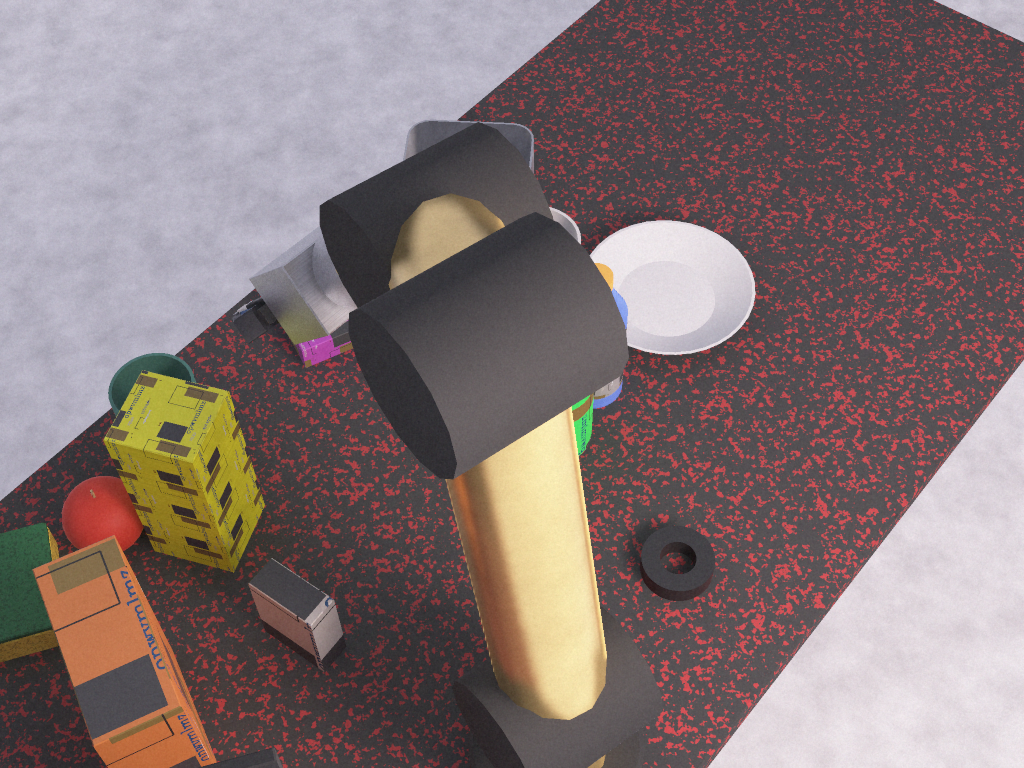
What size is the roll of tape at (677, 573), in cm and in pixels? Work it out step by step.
True span ≈ 6.7 cm
Edges: (677, 526), (677, 600)
Apparent span = 600 - 526 = 74 px
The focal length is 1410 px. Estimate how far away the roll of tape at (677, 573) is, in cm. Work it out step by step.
Depth = focal length · true span / apparent span = 1410 · 6.7 / 74 = 127.7 cm
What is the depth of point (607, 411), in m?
1.346
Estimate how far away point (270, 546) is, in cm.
126.7
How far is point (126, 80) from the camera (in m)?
2.699
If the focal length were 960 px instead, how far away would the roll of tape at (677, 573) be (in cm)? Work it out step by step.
Depth = focal length · true span / apparent span = 960 · 6.7 / 74 = 86.9 cm
